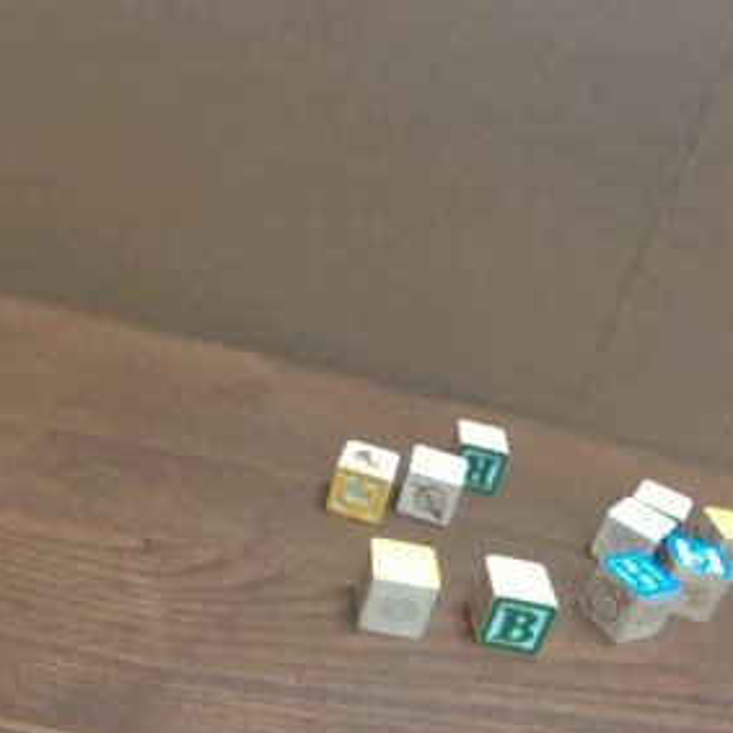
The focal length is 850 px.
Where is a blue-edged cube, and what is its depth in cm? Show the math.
Pixel: (628, 599)
Edge pixels: (599, 567), (661, 629)
Span in pixels = √((661 - 599)² + (629 - 567)²) = 88 px
Actual span ≈ 4.3 cm
Distance = focal length × actual span / span in pixels = 850 × 4.3 / 88 = 41.5 cm
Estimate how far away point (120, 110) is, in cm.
59.1
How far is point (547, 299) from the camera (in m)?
0.60
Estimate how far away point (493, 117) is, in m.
0.55
